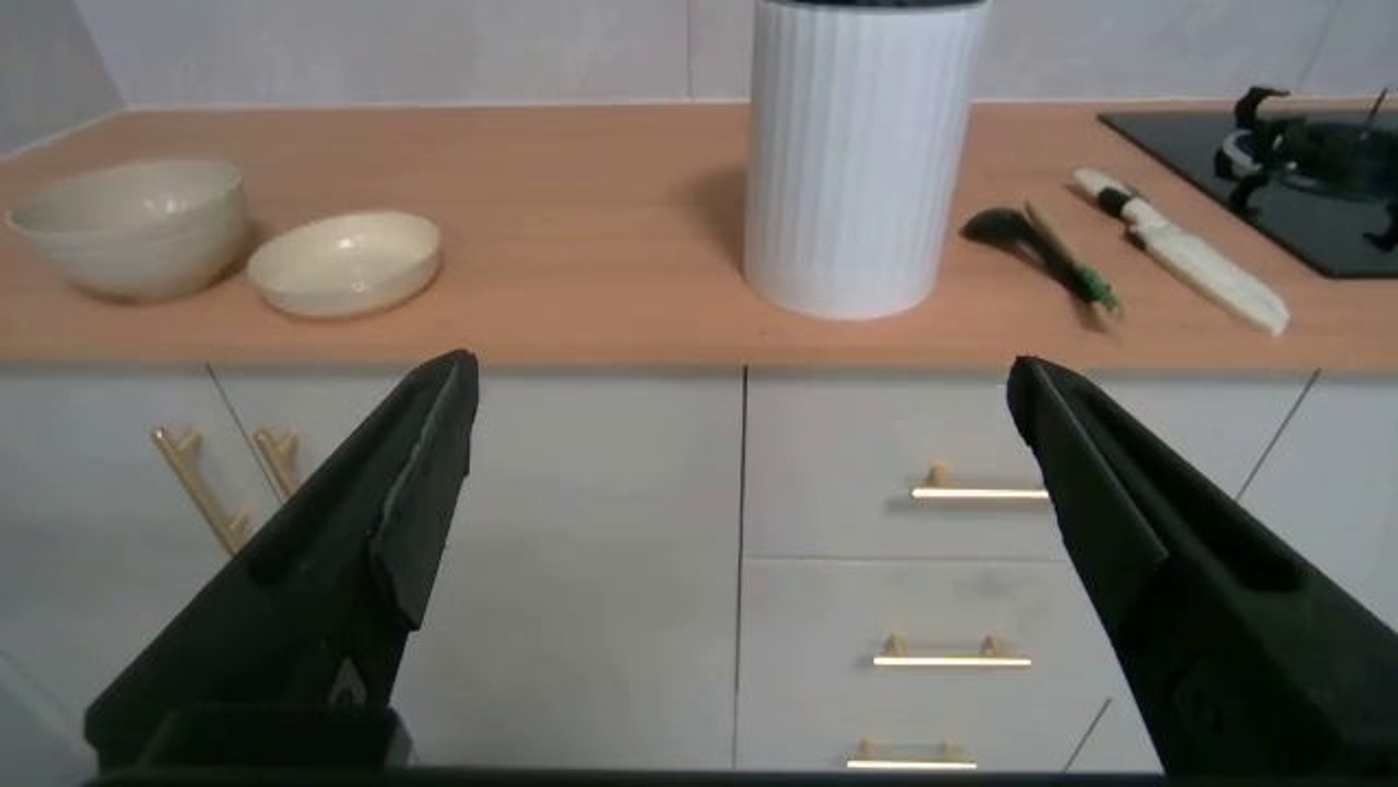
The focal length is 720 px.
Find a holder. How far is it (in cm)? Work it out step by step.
Pixel: (859, 149)
Edge pixels: (749, 154), (959, 162)
Size in pixels = √((959 − 749)² + (162 − 154)²) = 210 px
Real size ≈ 12.9 cm
Depth = focal length × real size / size in pixels = 720 × 12.9 / 210 = 44.2 cm
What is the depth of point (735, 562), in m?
0.621
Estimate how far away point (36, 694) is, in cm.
84.5
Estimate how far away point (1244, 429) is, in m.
0.515
